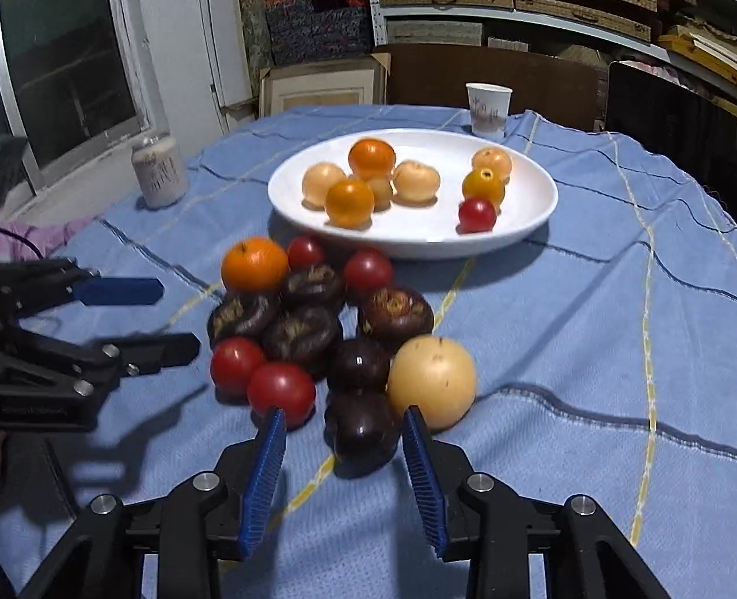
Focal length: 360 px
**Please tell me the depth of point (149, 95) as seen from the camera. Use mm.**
As far as I can tell, point (149, 95) is 1098 mm from the camera.

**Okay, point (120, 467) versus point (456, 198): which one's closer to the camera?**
The nearer to the camera, of point (120, 467) and point (456, 198), is point (120, 467).

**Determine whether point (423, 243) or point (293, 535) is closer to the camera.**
Comparing point (423, 243) and point (293, 535), the smaller distance from the camera belongs to point (293, 535).

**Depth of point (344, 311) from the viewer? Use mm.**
The distance from the camera to point (344, 311) is 218 mm.

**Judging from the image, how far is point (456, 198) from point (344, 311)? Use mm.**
Point (456, 198) and point (344, 311) sit about 166 mm from each other.

